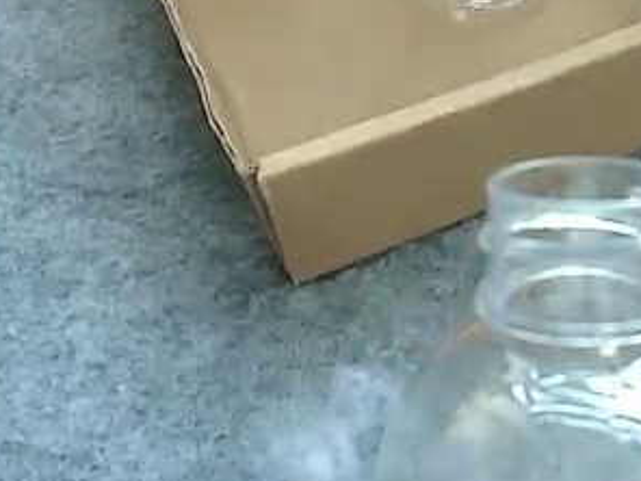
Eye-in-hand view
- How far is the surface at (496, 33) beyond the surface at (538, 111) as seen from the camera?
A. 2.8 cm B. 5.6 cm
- B.
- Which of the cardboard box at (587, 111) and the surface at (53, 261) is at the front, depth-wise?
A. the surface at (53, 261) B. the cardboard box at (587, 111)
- B.
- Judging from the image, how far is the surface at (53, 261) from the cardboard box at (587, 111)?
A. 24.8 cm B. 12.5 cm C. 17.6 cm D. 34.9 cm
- B.
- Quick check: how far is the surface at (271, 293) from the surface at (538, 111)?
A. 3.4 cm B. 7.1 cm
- B.
